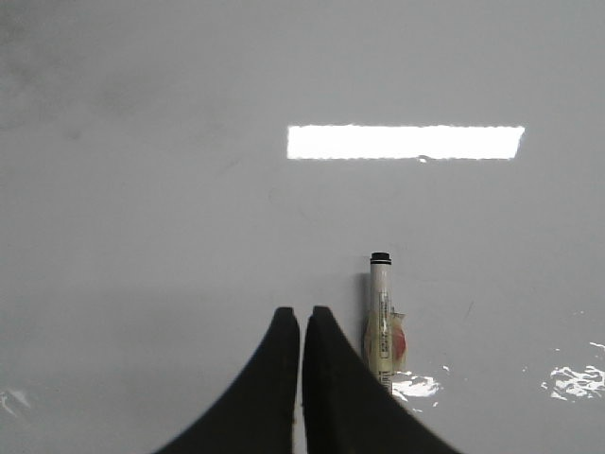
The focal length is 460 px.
Check: the surface at (477, 63) nearer than 18 centimeters to camera?

No.

Give me the direct distance from the surface at (409, 105) to the surface at (477, 353).

Approx. 20.7 centimeters.

Who is nearer to the camera, the surface at (409, 105) or the surface at (242, 340)?

The surface at (242, 340).

what is distance of the surface at (477, 353) to the camera

Approx. 35.4 centimeters.

From this vantage point, how far off is the surface at (460, 235)?

Approx. 37.6 centimeters.

20 centimeters — is the surface at (425, 73) closer than that to the camera?

No.

